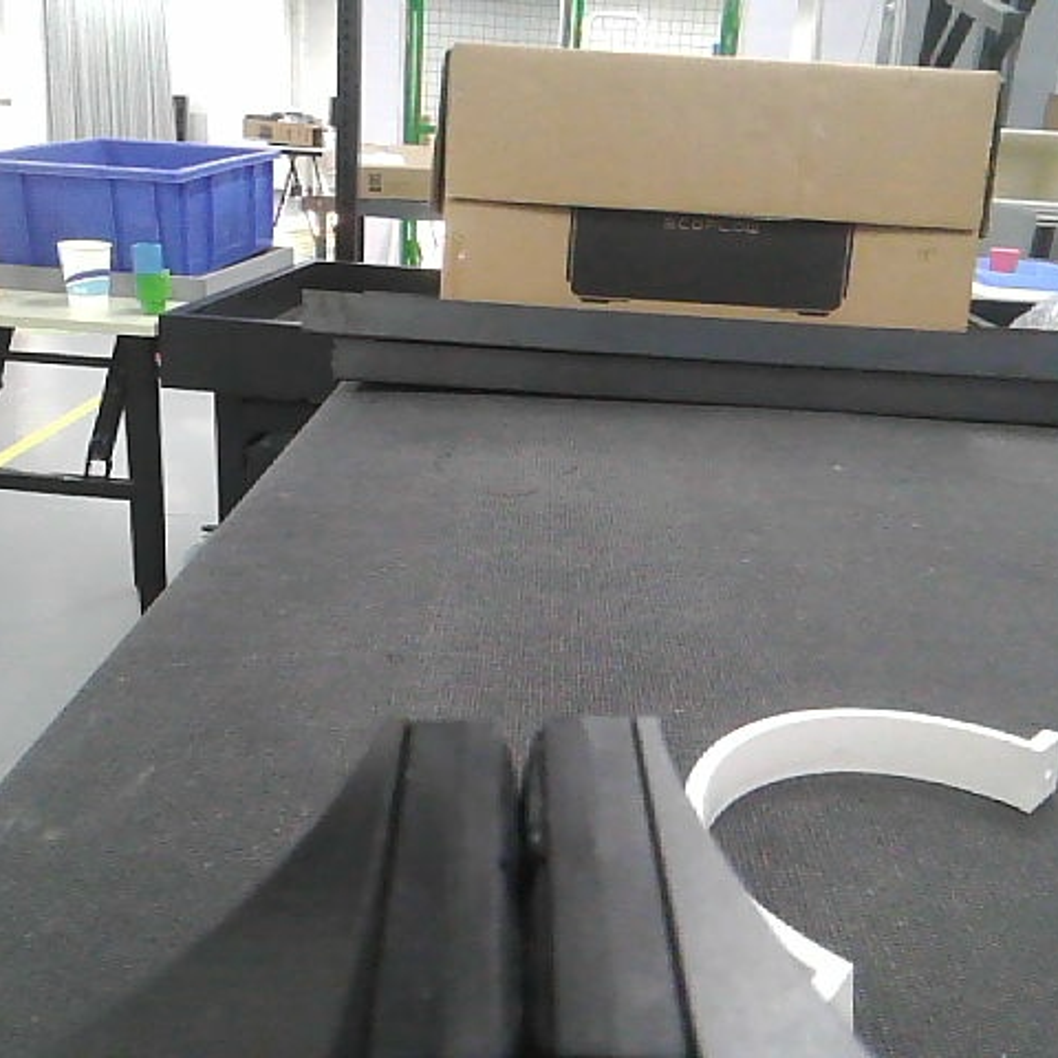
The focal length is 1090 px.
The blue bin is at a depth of 151 cm.
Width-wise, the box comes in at 21 cm.
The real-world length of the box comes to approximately 47 cm.
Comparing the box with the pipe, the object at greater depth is the box.
